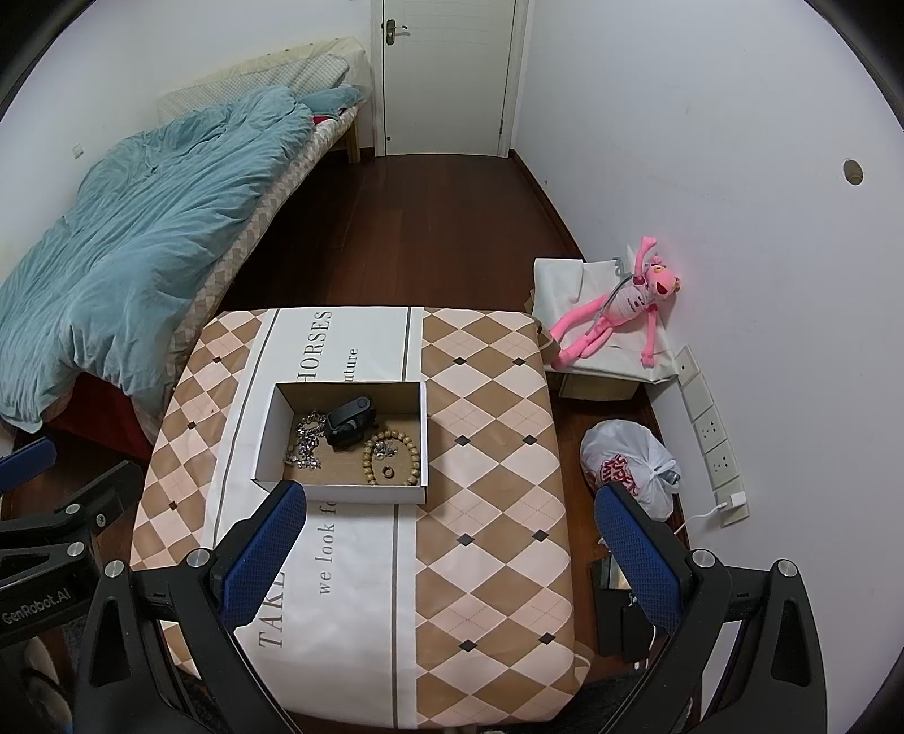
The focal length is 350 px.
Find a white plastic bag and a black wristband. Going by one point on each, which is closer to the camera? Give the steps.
White plastic bag: pixel (627, 469), depth ~ 65.4 cm
Black wristband: pixel (351, 424), depth ~ 38.7 cm
Depths: 38.7 < 65.4
Answer: black wristband
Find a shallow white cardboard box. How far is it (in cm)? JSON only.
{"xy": [266, 429], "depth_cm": 33.8}
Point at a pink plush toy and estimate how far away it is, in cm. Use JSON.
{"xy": [616, 311], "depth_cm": 83.1}
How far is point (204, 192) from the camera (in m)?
0.58
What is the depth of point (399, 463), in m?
0.40
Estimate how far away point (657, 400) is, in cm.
85.0
